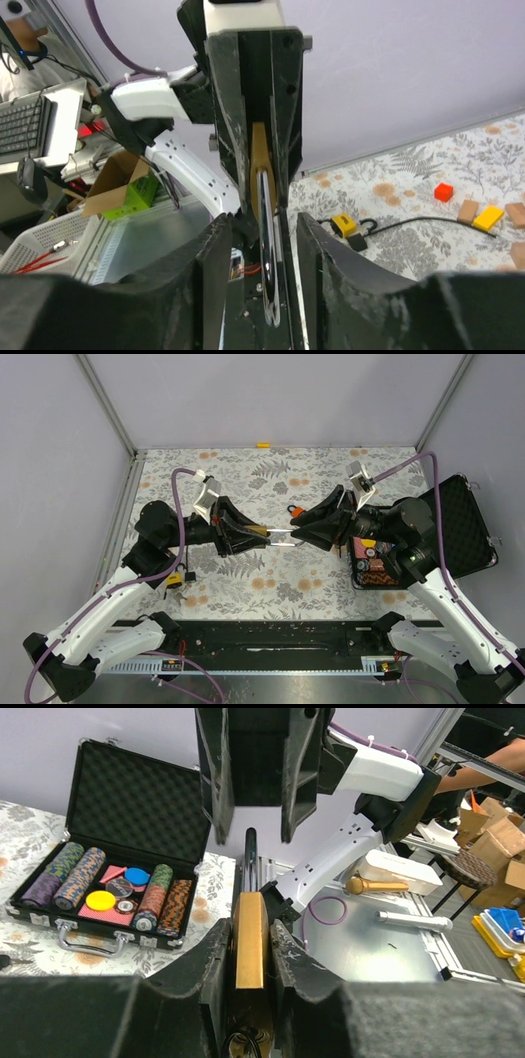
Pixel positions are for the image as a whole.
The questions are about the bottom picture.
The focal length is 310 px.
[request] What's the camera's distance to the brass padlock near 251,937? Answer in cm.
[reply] 10.8 cm
